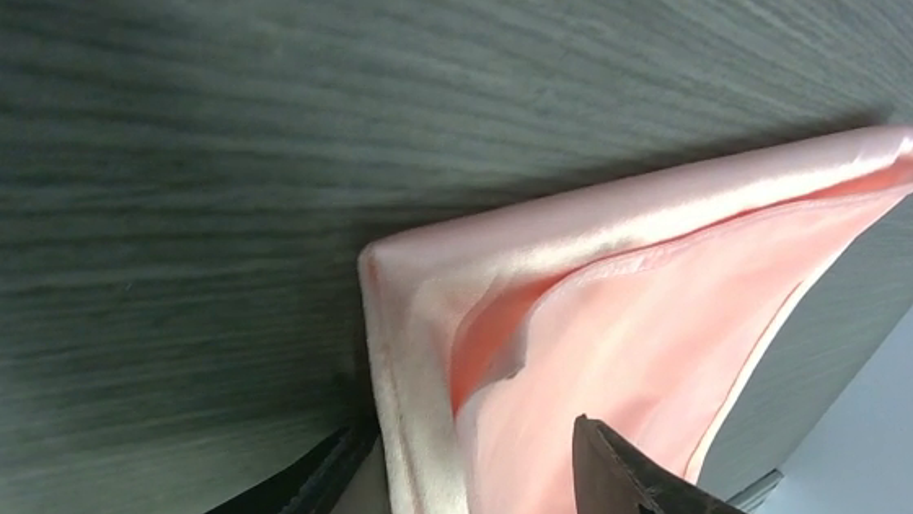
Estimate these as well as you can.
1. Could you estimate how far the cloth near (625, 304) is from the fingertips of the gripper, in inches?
2.5 inches
